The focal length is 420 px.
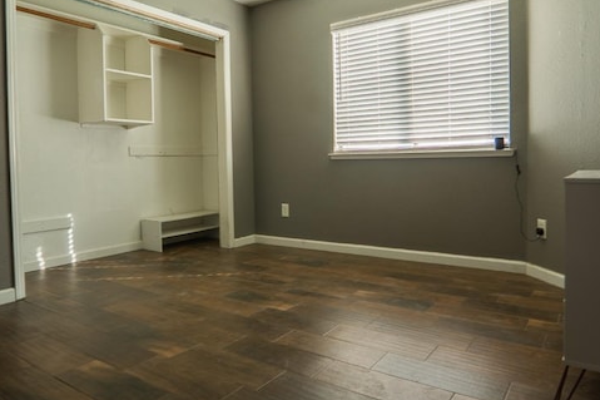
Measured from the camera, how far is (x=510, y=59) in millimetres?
2835

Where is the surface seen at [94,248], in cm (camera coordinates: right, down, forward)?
(-182, 43, 382)

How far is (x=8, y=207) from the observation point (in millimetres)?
2584

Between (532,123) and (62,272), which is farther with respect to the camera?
(62,272)

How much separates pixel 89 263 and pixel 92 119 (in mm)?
1213

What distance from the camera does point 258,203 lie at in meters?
4.36

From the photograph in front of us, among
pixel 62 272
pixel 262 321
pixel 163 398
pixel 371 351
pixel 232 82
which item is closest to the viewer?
pixel 163 398

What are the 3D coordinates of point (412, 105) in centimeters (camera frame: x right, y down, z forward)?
(91, -76, 330)

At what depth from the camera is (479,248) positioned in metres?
3.07

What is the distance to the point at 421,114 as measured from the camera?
10.7 ft

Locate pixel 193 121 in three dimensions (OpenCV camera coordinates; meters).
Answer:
(-1.18, -0.89, 4.66)

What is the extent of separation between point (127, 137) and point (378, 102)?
2.40 m

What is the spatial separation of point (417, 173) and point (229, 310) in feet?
5.98

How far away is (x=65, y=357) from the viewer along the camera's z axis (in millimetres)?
1853

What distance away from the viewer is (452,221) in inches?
125

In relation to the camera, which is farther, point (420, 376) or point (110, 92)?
point (110, 92)

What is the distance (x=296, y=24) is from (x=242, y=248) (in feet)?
7.26

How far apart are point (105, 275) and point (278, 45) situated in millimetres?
2546

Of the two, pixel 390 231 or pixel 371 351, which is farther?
pixel 390 231

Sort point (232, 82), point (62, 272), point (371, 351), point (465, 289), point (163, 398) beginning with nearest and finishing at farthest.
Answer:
point (163, 398) → point (371, 351) → point (465, 289) → point (62, 272) → point (232, 82)

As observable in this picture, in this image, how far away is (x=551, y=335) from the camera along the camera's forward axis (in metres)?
1.89

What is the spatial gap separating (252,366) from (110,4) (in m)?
2.79

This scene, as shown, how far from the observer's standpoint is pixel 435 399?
143 centimetres
